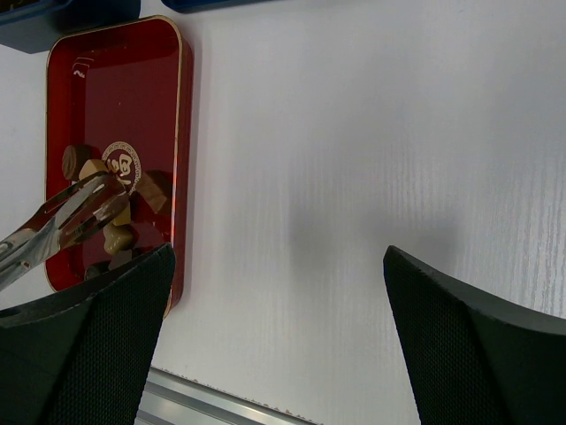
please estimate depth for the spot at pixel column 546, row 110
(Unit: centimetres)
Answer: 16.9 centimetres
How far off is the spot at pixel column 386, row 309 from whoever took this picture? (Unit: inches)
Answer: 8.2 inches
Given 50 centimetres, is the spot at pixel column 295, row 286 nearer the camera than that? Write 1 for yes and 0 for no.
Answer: 1
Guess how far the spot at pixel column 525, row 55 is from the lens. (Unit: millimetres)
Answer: 172 millimetres
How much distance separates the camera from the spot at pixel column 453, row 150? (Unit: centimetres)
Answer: 18.9 centimetres
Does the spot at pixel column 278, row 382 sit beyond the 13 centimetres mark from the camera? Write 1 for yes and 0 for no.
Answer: 1
